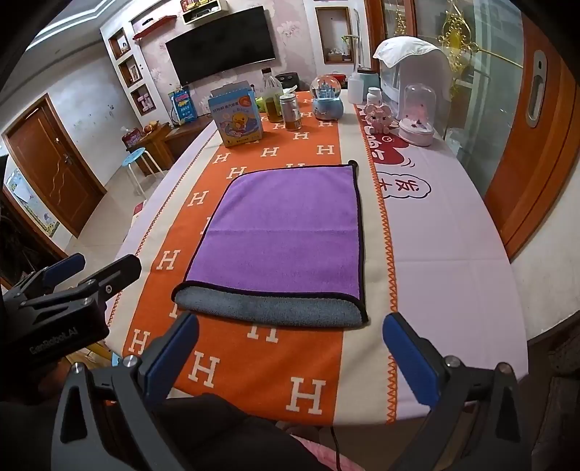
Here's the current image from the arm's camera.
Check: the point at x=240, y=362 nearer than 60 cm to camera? Yes.
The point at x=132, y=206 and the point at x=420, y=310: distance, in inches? 105 in.
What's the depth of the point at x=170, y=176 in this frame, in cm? 60 cm.
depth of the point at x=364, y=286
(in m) 0.30 m.
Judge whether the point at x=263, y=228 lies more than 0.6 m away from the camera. No.
